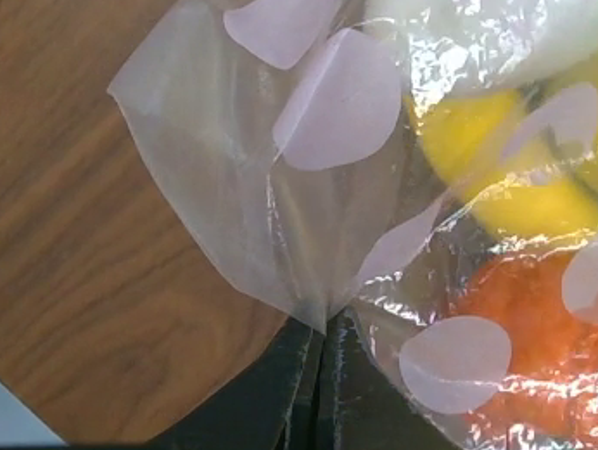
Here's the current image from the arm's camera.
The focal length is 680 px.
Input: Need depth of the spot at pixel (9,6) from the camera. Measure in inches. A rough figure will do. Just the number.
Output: 9
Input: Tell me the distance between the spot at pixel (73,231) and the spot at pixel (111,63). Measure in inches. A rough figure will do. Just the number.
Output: 3
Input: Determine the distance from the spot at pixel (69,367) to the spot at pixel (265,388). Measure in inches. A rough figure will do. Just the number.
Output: 8
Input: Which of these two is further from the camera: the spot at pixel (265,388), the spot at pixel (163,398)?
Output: spot at pixel (163,398)
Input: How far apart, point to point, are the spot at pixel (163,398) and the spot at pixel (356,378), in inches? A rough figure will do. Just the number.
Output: 8
